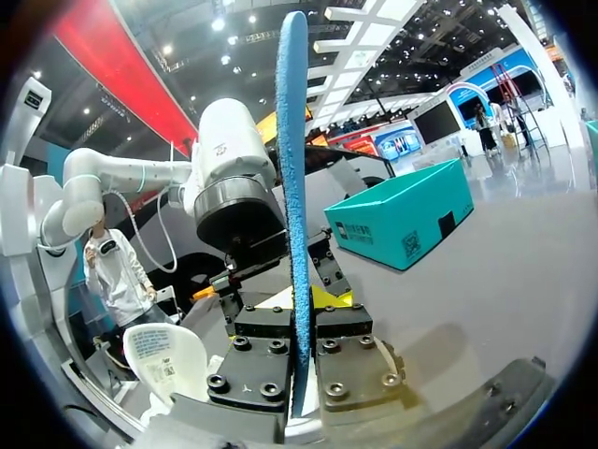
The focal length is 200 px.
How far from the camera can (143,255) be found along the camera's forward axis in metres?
2.031

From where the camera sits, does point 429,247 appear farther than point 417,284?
Yes

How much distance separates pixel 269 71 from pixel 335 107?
3346 millimetres

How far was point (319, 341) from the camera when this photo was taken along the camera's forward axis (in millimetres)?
67

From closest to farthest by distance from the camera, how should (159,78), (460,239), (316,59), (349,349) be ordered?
(349,349), (460,239), (159,78), (316,59)

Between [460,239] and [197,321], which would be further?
[197,321]

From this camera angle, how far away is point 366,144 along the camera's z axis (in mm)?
7368

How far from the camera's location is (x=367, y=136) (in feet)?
24.185

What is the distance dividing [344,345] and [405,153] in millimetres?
8190

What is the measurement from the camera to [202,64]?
153.10 inches

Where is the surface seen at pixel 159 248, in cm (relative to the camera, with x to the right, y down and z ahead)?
(-194.1, 44.1, 213.6)

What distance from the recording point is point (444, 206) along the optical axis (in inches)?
13.81

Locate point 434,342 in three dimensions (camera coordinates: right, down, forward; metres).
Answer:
(0.144, 0.140, 0.149)

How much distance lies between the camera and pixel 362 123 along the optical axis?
7681mm

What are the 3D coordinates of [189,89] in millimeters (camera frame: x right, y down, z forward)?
(-3509, -3881, 4437)

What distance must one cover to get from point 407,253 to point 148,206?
3.231 meters

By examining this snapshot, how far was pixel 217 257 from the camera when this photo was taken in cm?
242.0

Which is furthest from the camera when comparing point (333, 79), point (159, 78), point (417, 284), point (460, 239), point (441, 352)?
point (333, 79)

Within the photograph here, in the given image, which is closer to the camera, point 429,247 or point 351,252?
point 429,247

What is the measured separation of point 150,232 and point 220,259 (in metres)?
1.104

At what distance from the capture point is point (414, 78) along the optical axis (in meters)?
6.155

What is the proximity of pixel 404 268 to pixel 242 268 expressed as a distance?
293 millimetres

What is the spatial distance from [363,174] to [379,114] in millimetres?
6818
